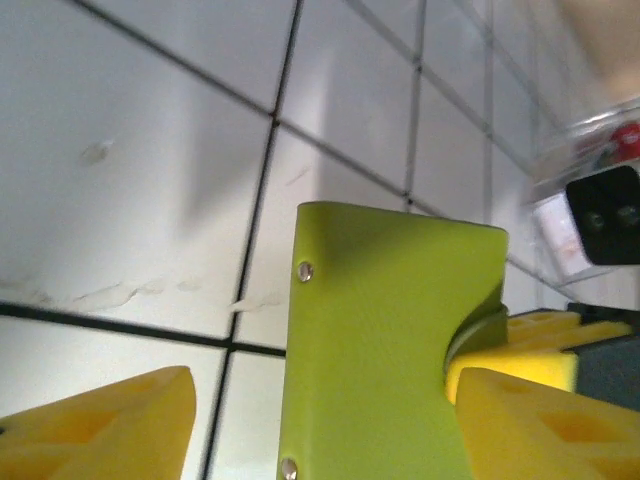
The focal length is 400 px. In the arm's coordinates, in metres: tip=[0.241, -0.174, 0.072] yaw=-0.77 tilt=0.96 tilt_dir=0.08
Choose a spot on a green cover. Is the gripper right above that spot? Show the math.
Green cover: at (401, 279)
Where the gripper would land: (198, 364)
Gap right in the image: about 0.042 m
Gap up in the image: about 0.030 m
Image right, in the arm's axes = (cos(yaw), sin(yaw)) = (cos(-0.77), sin(-0.77)) = (0.718, -0.696)
Image up, in the arm's axes = (-sin(yaw), cos(yaw)) = (0.696, 0.718)
Move = gap right * image right + gap up * image up = 0.042 * (0.718, -0.696) + 0.030 * (0.696, 0.718) = (0.051, -0.008) m
Target = tip + move = (0.241, -0.174) + (0.051, -0.008) = (0.292, -0.182) m
Length of the move = sqrt(0.051^2 + (-0.008)^2) = 0.052 m
Lined up (within 0.02 m)? 0.052 >= 0.02, so no
